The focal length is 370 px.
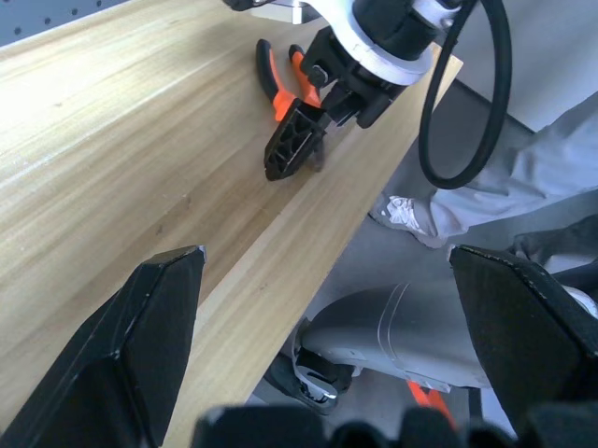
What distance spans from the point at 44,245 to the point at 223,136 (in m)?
0.147

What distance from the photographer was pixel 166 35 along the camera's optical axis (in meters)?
0.335

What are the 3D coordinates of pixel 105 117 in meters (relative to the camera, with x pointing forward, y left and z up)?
(0.273, 0.144, 0.081)

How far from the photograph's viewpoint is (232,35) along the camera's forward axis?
36.1 cm

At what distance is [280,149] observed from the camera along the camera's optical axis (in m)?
0.267

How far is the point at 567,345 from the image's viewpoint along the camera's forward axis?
0.204ft

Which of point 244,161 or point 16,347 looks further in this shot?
point 244,161

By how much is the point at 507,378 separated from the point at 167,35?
1.212 ft

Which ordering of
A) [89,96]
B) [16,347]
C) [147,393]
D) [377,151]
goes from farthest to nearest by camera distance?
1. [377,151]
2. [89,96]
3. [16,347]
4. [147,393]

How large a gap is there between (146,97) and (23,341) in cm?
19.4

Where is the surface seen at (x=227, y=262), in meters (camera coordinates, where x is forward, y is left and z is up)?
(0.249, 0.048, -0.025)

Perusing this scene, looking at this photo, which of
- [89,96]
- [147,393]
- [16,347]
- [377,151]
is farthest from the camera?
[377,151]

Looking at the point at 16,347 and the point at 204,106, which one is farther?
the point at 204,106

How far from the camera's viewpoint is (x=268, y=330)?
0.236 m

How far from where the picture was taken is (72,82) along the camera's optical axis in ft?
0.908

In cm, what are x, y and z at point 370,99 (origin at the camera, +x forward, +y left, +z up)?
(22.8, -4.5, 7.8)

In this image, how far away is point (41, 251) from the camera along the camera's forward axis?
8.53 inches

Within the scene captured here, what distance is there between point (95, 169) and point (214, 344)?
145mm

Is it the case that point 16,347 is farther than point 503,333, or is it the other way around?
point 16,347

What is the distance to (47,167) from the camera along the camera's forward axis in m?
0.241

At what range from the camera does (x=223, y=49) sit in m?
0.347

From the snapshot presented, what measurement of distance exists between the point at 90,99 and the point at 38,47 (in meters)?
0.060

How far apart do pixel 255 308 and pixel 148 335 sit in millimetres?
178
